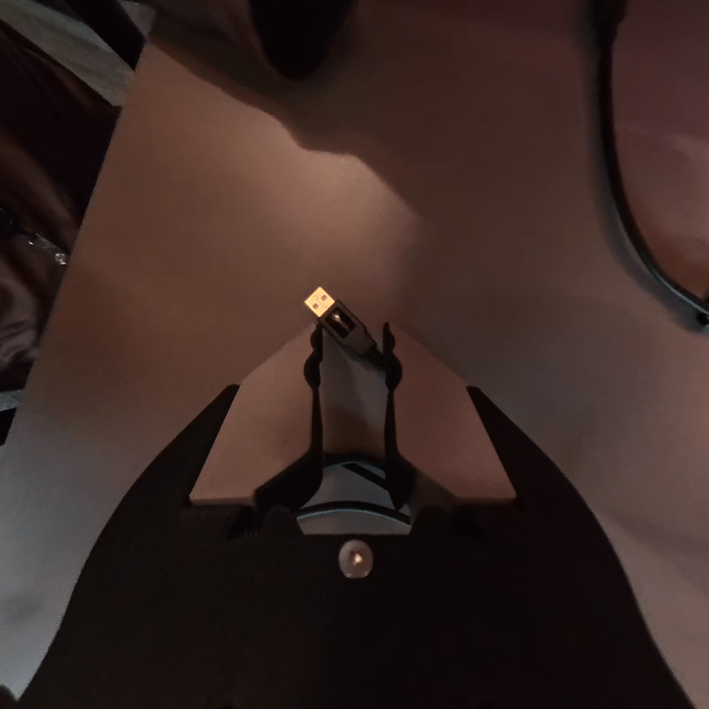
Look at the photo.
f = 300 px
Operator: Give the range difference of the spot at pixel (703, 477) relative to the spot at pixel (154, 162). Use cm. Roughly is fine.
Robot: -4 centimetres
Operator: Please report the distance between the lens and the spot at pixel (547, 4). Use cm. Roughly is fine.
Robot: 13 centimetres
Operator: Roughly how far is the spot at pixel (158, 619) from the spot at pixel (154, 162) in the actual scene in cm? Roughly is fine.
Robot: 22 centimetres
